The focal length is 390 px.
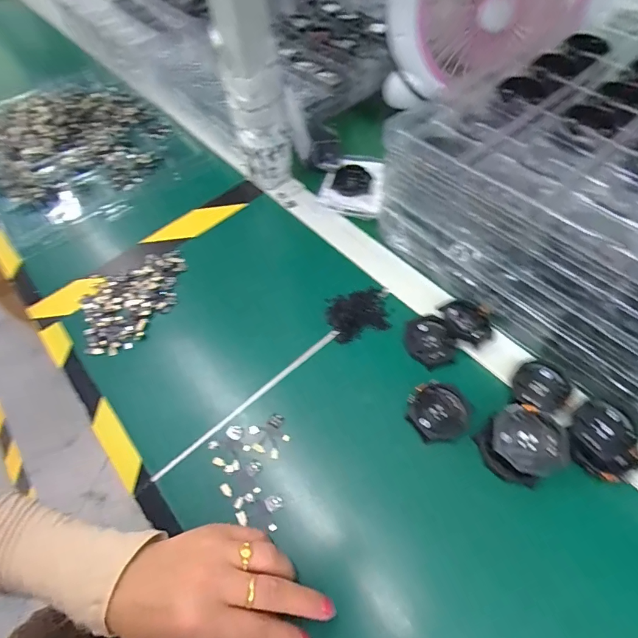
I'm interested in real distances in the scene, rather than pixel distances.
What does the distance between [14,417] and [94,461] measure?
0.994 feet

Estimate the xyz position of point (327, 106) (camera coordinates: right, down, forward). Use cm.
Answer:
(1.2, -31.0, 57.6)

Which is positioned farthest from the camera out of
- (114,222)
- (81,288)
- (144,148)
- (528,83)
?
(144,148)

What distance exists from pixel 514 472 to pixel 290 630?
0.648ft

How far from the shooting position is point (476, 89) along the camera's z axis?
408mm

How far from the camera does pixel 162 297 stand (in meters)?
0.427

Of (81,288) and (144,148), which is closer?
(81,288)

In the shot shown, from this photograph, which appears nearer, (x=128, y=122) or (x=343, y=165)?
(x=343, y=165)

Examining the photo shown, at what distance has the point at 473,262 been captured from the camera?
0.374 m

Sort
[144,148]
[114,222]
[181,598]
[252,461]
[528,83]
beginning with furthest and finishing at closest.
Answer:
1. [144,148]
2. [114,222]
3. [528,83]
4. [252,461]
5. [181,598]

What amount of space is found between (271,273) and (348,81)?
33.5 cm

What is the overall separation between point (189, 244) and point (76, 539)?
314 millimetres

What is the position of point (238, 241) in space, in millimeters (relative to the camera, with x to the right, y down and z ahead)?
(-96, -92, 471)

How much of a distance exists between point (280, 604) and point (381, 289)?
28.6 cm

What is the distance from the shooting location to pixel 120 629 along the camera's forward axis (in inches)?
9.82

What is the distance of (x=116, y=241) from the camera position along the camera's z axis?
1.641 ft

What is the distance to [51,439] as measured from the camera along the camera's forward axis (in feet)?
4.086

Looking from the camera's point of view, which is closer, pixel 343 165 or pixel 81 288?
pixel 81 288

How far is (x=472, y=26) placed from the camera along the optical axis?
0.501 m

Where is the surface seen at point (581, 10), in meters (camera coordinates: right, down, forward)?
(0.316, -0.371, 0.473)

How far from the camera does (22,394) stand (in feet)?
4.263

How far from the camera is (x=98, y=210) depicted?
509 mm

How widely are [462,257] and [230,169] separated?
341 millimetres
